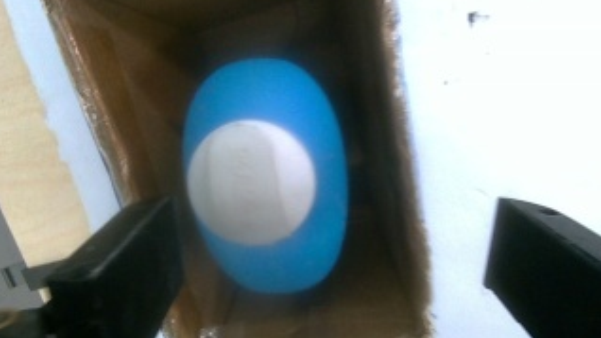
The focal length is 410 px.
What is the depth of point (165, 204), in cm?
9.3
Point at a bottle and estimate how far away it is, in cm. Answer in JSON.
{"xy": [265, 178], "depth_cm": 9.8}
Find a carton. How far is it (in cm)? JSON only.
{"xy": [129, 102], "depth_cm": 15.0}
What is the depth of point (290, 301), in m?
0.20
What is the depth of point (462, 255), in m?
0.31
